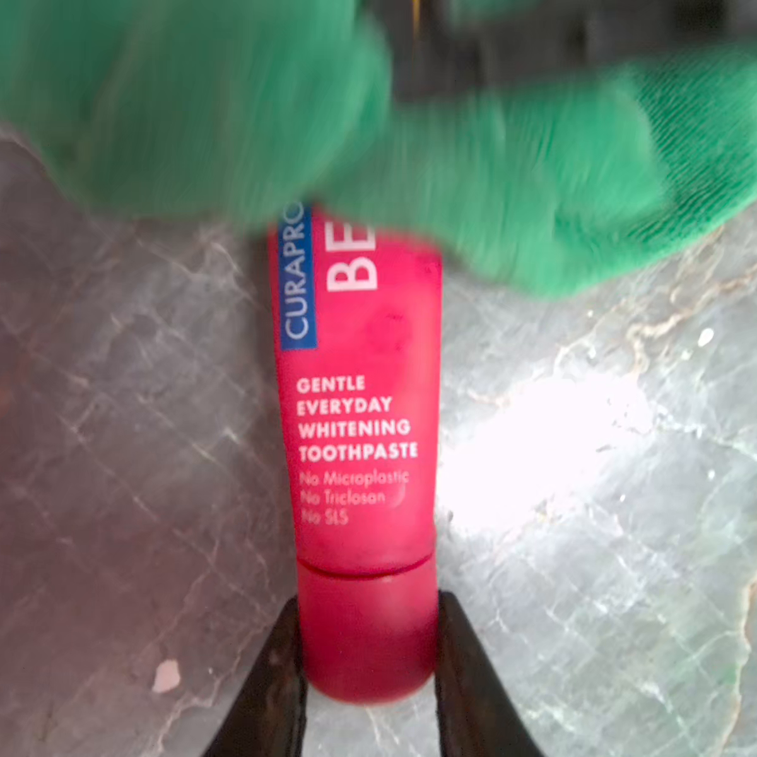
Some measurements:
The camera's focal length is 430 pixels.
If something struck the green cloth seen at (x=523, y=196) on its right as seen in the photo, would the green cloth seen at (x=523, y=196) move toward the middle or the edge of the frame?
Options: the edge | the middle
the middle
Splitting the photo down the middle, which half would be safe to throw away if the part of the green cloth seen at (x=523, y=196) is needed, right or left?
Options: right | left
left
